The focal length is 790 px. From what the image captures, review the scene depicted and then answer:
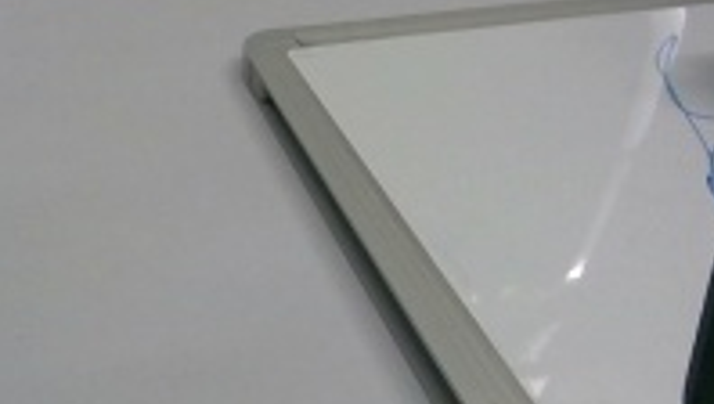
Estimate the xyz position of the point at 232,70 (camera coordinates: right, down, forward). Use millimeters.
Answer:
(-55, -57, 339)

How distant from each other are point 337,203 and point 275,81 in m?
0.080

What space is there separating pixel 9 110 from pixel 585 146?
221 mm

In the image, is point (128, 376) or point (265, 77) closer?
point (128, 376)

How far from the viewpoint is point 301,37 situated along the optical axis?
34.4 cm

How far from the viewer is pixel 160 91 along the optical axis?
0.320 meters

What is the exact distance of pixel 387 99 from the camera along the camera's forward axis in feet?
1.019

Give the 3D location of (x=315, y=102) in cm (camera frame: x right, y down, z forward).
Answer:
(-1.7, -3.7, 29.9)

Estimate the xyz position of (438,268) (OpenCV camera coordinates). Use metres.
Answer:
(0.022, 0.019, 0.231)

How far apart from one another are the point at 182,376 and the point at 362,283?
63 millimetres

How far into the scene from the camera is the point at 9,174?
26.7cm

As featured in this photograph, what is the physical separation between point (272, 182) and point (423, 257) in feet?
0.227

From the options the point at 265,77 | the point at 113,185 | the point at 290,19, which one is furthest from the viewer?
the point at 290,19

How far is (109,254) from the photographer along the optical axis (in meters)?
0.238

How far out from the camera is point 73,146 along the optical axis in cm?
28.5

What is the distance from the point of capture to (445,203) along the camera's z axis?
26.0 centimetres

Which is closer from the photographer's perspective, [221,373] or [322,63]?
[221,373]

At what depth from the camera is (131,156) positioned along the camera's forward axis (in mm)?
282

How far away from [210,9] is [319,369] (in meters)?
0.240

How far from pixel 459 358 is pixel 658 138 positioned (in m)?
0.144

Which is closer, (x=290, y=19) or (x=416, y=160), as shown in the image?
(x=416, y=160)

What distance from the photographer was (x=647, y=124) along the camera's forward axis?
0.311 meters

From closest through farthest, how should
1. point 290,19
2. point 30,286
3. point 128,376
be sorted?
point 128,376 < point 30,286 < point 290,19
